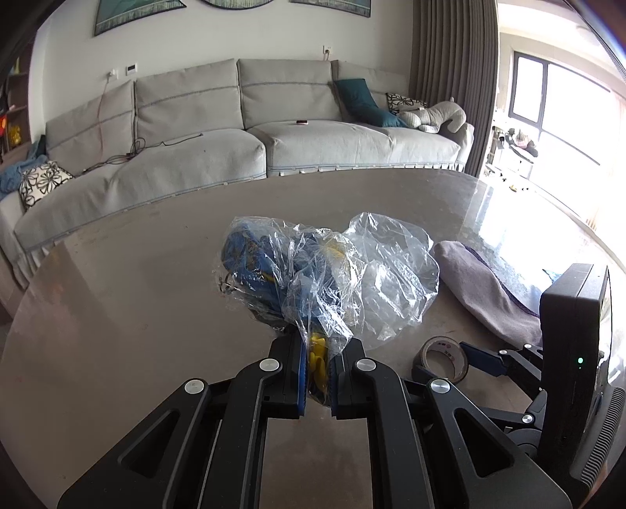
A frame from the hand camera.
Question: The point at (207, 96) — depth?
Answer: approximately 121.0 centimeters

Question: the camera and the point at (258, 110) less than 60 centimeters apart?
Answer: no

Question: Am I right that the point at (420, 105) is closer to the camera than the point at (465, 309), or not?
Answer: no

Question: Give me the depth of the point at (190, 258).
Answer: approximately 29.3 centimeters

